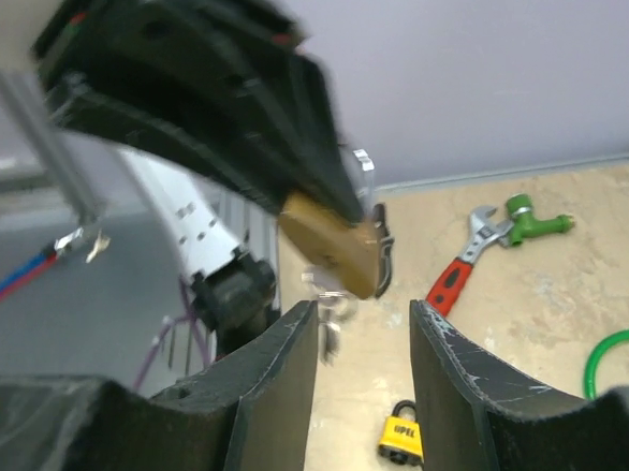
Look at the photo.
Relative to the end effector, the padlock falls on the right.
The along-axis distance from the fingertips to the padlock works out to nine centimetres.
